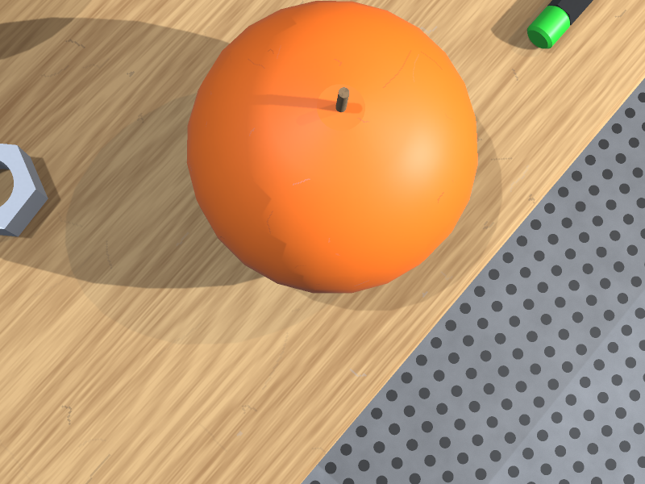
How far off is the spot at (634, 206) from whoever took this picture in centimeters?
I'd say 102.1 cm.

Which is the more faraway one, the spot at (438, 67) or the spot at (208, 402)?
The spot at (208, 402) is the more distant one.

what depth is the spot at (492, 462) at
Answer in centimeters.
Maybe 96.4 cm.

Give the depth of the spot at (370, 0) relative to the camera. Answer in centimeters.
Estimated at 28.2 cm.

